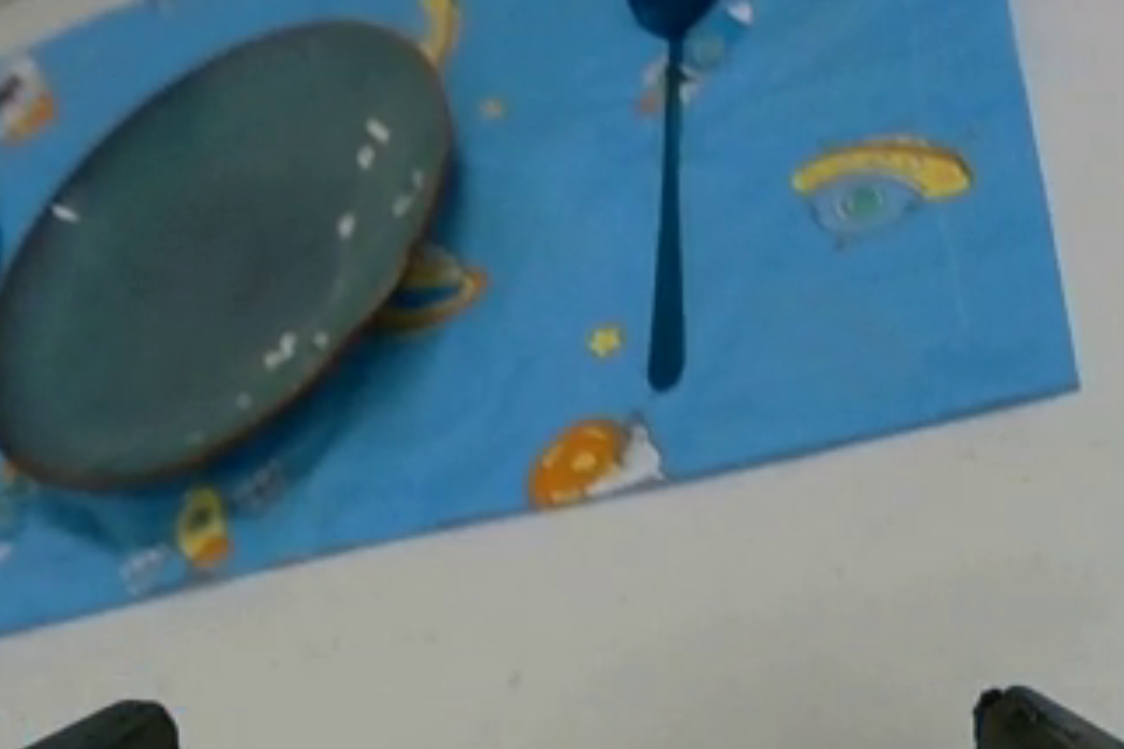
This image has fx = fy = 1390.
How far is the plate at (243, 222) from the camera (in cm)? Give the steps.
Real size: about 21.3 cm
Opposite edges: (11, 457), (419, 49)
Size in the image = sqrt((419 - 11)^2 + (457 - 49)^2) = 577 px
Depth = focal length * real size / size in the image = 1390 * 21.3 / 577 = 51.3 cm
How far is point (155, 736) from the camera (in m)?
0.143
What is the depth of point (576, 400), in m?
0.431
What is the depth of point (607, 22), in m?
0.515
